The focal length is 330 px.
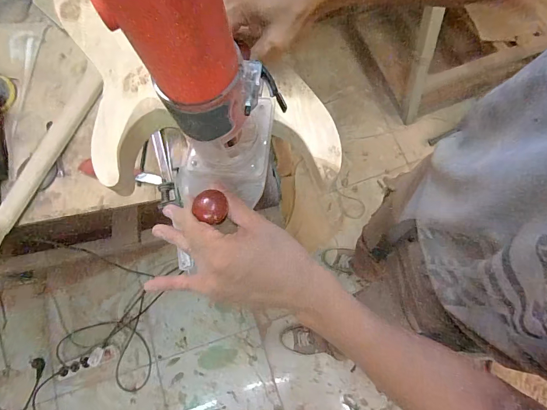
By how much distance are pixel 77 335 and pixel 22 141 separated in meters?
0.843

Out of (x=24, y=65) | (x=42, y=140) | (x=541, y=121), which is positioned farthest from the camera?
(x=24, y=65)

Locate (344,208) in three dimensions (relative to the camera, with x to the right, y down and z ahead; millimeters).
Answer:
(287, 13, 1348)

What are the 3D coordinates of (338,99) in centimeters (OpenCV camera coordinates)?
(28.9, -46.7, 148.4)

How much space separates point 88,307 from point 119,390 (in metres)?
0.330

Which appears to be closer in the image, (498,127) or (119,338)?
(498,127)

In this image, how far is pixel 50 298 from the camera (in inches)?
48.89

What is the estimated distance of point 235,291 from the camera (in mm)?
275

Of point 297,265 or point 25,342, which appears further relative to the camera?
point 25,342

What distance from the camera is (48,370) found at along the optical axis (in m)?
1.211

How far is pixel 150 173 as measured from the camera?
0.684 metres

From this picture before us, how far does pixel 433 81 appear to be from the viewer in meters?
1.403

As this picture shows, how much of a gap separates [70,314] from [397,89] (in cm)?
160.6

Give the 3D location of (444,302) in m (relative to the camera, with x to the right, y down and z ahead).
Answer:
(0.202, 0.115, 0.397)

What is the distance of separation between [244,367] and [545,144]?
4.018ft

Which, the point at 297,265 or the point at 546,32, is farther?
the point at 546,32

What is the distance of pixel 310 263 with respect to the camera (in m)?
0.276

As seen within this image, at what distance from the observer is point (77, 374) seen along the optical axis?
120.3cm

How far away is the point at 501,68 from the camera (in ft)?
4.467

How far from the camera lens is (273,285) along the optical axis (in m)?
0.280

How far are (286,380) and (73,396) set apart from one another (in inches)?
30.04

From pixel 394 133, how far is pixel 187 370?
49.42 inches

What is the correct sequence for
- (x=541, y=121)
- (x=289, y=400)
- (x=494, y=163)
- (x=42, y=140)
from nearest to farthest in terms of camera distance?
(x=541, y=121) < (x=494, y=163) < (x=42, y=140) < (x=289, y=400)
